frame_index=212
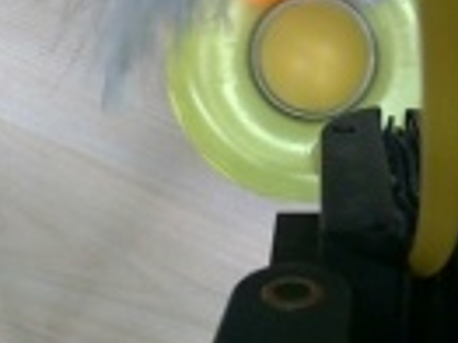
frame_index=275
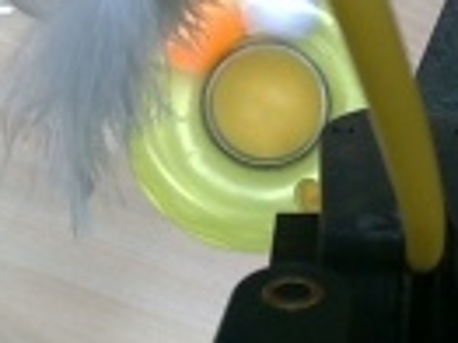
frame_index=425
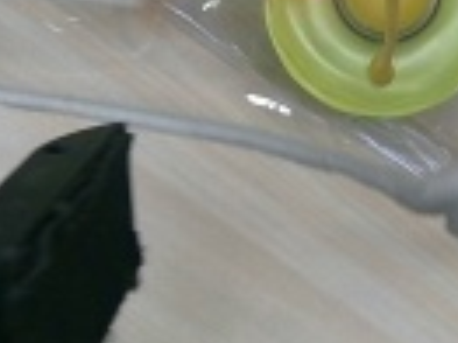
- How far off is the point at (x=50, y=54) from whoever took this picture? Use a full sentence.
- The distance from the camera to the point at (x=50, y=54) is 31.8 cm.
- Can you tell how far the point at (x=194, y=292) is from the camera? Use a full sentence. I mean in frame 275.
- From where the picture was taken, the point at (x=194, y=292) is about 47.2 cm away.
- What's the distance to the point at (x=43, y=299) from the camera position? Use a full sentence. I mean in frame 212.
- Relative to the camera, the point at (x=43, y=299) sits at a depth of 37.7 cm.
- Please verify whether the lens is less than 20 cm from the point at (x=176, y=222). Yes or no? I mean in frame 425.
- No.
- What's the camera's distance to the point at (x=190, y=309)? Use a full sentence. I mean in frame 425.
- The photo places the point at (x=190, y=309) at a depth of 33.1 cm.
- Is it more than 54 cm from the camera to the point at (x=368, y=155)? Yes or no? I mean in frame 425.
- No.
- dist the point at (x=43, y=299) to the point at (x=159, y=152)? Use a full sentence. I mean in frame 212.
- Taking depth into account, the point at (x=43, y=299) and the point at (x=159, y=152) are 9.1 cm apart.
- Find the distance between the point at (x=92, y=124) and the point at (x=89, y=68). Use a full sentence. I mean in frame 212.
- A straight line from the point at (x=92, y=124) to the point at (x=89, y=68) would be 2.5 cm long.
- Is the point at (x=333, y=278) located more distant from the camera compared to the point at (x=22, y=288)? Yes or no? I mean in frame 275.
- No.
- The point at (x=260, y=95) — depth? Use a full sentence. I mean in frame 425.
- The range from the camera to the point at (x=260, y=95) is 31.7 cm.
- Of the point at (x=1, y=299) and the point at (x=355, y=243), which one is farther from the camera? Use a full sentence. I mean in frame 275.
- Given the point at (x=355, y=243) and the point at (x=1, y=299), the farther one from the lens is the point at (x=1, y=299).
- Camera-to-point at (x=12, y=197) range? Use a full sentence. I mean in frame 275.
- The point at (x=12, y=197) lies at roughly 45.4 cm from the camera.
